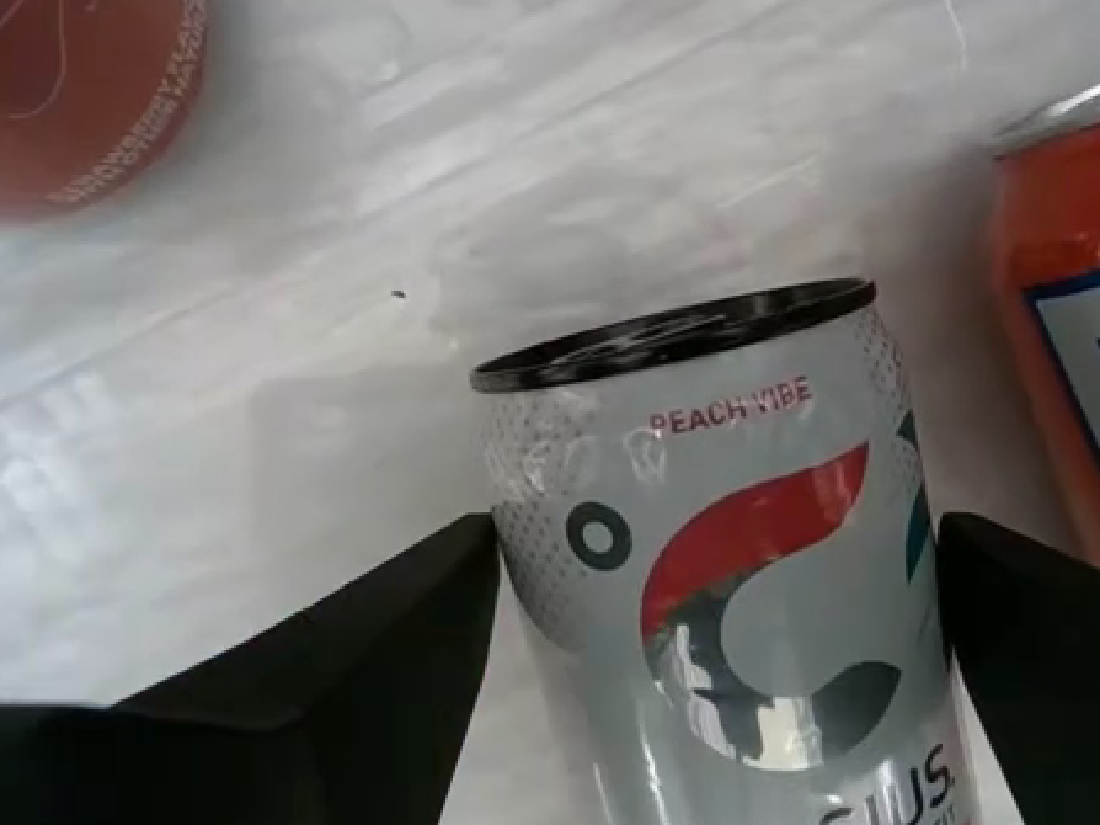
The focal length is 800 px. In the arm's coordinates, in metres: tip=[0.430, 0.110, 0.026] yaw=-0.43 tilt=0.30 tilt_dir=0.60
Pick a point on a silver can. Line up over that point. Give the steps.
Silver can: at (707, 464)
Where the gripper would land: (708, 545)
Error right in the picture ≈ -0.007 m
Error up in the picture ≈ 0.015 m
Picture right, in the arm's axes = (cos(yaw), sin(yaw)) = (cos(-0.43), sin(-0.43)) = (0.909, -0.417)
Picture up, in the arm's axes = (-sin(yaw), cos(yaw)) = (0.417, 0.909)
Move = error right × picture right + error up × picture up = -0.007 × (0.909, -0.417) + 0.015 × (0.417, 0.909) = (0.000, 0.017) m
Goal = tip + move = (0.430, 0.110) + (0.000, 0.017) = (0.430, 0.127) m
Distance to move = √(0.000² + 0.017²) = 0.017 m
Lined up before the move (within 0.02 m)? 0.017 < 0.02, so yes
